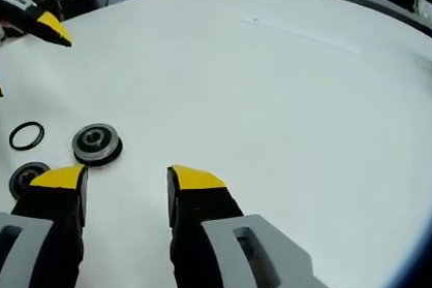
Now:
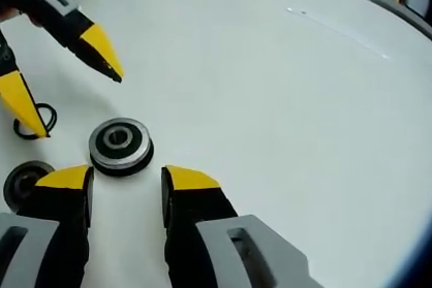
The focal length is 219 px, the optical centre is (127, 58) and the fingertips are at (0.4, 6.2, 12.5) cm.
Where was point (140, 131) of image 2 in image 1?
[109, 131]
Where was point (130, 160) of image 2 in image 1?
[103, 153]
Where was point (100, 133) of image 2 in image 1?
[80, 136]
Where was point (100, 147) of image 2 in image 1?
[81, 145]
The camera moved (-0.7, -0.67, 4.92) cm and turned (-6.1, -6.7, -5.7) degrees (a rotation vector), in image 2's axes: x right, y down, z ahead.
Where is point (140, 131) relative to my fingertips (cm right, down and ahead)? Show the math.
Same point in image 1: (109, 131)
Lens distortion: small
With the camera's turn undone = (109, 131) rotated by (6.1, 6.7, 5.7) degrees = (129, 105)
Disparity in y = 105 - 131 = -26 px
Pixels from centre = 105 - 58 = 47 px
Depth = (focal length × move down - pixels from centre × move ahead) / disparity = (219 × (-0.67) - 47 × 4.92) / (-26) = (-146.73 - 231.24) / (-26) = -377.97 / (-26) = 14.5 cm
Right of the camera ≈ 0.8 cm
Down from the camera ≈ 5.0 cm
From the fingertips = (right, down, depth) - fingertips = (0.8, 5.0, 14.5) - (0.4, 6.2, 12.5) = (0.4, -1.2, 2.0) cm
Is that point where the fingertips would close? no
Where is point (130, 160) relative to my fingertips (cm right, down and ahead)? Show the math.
Same point in image 1: (103, 153)
Lens distortion: small
With the camera's turn undone = (103, 153) rotated by (6.1, 6.7, 5.7) degrees = (121, 124)
Disparity in y = 124 - 160 = -36 px
Pixels from centre = 124 - 58 = 66 px
Depth = (focal length × move down - pixels from centre × move ahead) / disparity = (219 × (-0.67) - 66 × 4.92) / (-36) = (-146.73 - 324.72) / (-36) = -471.45 / (-36) = 13.1 cm
Right of the camera ≈ 0.2 cm
Down from the camera ≈ 6.6 cm
From the fingertips = (right, down, depth) - fingertips = (0.2, 6.6, 13.1) - (0.4, 6.2, 12.5) = (-0.2, 0.4, 0.6) cm
Is that point where the fingertips would close? maybe
